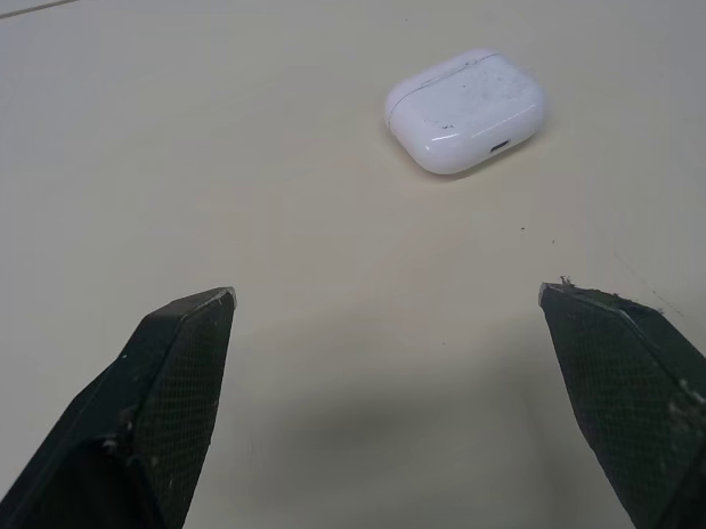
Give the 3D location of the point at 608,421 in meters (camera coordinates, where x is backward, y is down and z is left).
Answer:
(-0.072, 0.026, -0.042)

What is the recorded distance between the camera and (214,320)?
0.085 metres

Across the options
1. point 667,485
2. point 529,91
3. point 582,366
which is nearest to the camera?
point 667,485

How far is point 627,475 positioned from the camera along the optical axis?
2.72 inches

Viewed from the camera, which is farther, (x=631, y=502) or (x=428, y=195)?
(x=428, y=195)

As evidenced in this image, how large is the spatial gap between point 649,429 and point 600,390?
0.012m

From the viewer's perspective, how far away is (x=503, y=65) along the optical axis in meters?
0.148

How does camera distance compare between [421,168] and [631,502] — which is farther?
[421,168]

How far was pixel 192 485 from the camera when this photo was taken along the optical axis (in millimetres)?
74

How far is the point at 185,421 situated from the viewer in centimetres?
7.1

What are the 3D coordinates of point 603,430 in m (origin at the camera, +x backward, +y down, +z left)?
(-0.074, 0.028, -0.043)

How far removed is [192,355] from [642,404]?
0.228 feet

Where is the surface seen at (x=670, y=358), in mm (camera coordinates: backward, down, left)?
(-63, 13, -45)

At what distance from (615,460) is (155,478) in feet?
0.235

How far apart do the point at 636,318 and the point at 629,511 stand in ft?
0.107

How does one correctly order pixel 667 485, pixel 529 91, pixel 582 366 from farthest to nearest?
pixel 529 91
pixel 582 366
pixel 667 485

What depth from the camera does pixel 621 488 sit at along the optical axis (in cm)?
7.3

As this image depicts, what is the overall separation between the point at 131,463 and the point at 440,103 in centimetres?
13.0

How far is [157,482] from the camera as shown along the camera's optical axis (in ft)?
0.203

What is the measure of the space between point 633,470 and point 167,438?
2.77 inches

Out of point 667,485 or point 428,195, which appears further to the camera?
point 428,195

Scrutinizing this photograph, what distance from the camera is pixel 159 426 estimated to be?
0.206 feet

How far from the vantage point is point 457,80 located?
5.81 inches
